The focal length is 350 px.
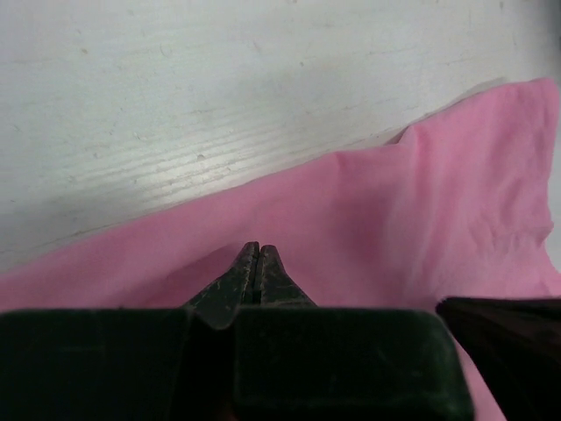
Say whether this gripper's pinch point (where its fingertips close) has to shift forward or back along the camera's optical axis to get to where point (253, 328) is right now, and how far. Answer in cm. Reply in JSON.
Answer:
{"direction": "back", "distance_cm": 11.4}

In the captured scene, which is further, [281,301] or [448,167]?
[448,167]

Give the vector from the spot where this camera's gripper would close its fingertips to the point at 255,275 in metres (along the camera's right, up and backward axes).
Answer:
(0.000, -0.003, 0.040)

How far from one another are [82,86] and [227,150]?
2.67 inches

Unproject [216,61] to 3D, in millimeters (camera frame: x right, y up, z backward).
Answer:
(-28, 75, -169)

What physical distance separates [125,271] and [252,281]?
0.074 meters

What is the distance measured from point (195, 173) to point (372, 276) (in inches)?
4.55

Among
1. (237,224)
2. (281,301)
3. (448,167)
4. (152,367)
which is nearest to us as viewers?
(152,367)

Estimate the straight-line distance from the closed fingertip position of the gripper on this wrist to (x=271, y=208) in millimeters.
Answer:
34

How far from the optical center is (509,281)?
0.249m

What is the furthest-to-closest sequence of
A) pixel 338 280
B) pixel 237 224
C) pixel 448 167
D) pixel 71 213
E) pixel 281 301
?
1. pixel 448 167
2. pixel 338 280
3. pixel 237 224
4. pixel 71 213
5. pixel 281 301

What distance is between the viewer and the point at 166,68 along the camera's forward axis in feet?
0.523

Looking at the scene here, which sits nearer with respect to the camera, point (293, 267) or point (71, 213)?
point (71, 213)

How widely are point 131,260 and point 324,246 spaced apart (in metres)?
0.098

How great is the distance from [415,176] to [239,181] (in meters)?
0.113

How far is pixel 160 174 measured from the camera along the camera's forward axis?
0.519 ft

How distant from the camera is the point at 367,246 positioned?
19.8cm

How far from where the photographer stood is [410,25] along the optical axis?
0.729 feet

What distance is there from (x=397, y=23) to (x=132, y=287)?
0.219m

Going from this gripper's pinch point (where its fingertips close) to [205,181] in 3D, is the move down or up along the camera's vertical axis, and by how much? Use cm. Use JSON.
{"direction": "up", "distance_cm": 3.2}

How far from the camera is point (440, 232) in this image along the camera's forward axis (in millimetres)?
220

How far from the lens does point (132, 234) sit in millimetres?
151

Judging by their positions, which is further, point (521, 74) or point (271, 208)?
point (521, 74)

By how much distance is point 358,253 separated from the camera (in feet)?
0.643

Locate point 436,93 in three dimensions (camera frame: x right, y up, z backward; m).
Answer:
(0.110, 0.081, -0.231)

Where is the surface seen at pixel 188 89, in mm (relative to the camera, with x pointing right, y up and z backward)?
(-41, 59, -163)

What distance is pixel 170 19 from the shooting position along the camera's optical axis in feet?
0.525
